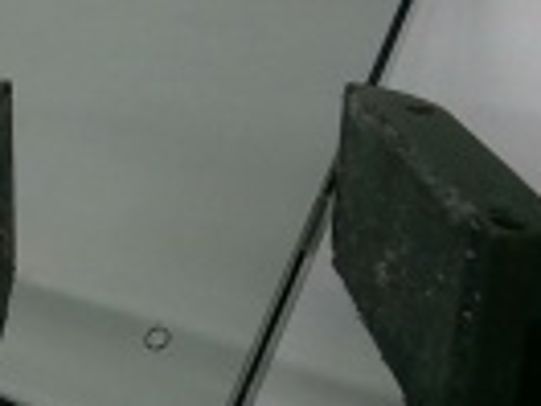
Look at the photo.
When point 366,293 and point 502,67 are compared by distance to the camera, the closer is point 366,293.
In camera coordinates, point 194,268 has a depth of 150 mm.
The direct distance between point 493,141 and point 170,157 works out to 53 mm.
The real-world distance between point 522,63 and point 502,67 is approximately 3 mm.
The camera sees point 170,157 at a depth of 159 mm.
